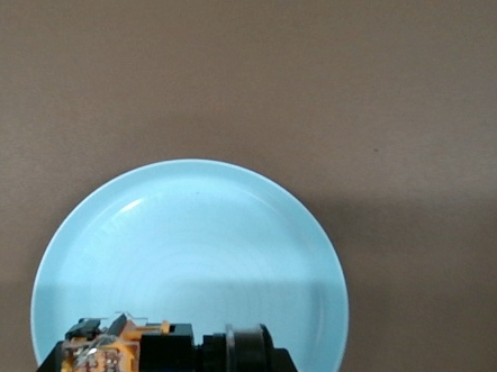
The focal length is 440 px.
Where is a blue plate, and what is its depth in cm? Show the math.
Pixel: (200, 243)
Endpoints: (47, 251), (344, 287)
Apparent span = √((344 - 47)² + (287 - 251)²) = 299 px
Physical span ≈ 17.6 cm
Distance from the camera = focal length × physical span / apparent span = 440 × 17.6 / 299 = 25.9 cm
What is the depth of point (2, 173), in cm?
26.7
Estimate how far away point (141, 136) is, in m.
0.27
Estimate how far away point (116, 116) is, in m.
0.27
